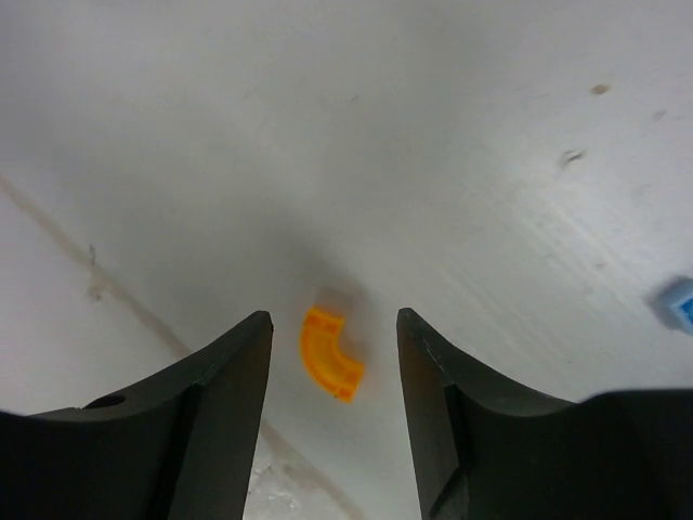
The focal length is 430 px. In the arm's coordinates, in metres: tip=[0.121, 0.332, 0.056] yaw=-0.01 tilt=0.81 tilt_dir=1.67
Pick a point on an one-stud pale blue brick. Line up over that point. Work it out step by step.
One-stud pale blue brick: pixel (677, 298)
Going straight down, the gripper lands at: (346, 301)
Offset right in the image ≈ 0.130 m
Offset up in the image ≈ 0.003 m
Image right, in the arm's axes = (cos(yaw), sin(yaw)) = (cos(-0.01), sin(-0.01)) = (1.000, -0.010)
Image up, in the arm's axes = (-sin(yaw), cos(yaw)) = (0.010, 1.000)
Move = offset right × image right + offset up × image up = 0.130 × (1.000, -0.010) + 0.003 × (0.010, 1.000) = (0.130, 0.002) m
Goal = tip + move = (0.121, 0.332) + (0.130, 0.002) = (0.251, 0.334) m
Length of the move = √(0.130² + 0.002²) = 0.130 m
Lined up before moving (within 0.02 m)? 0.130 ≥ 0.02, so no
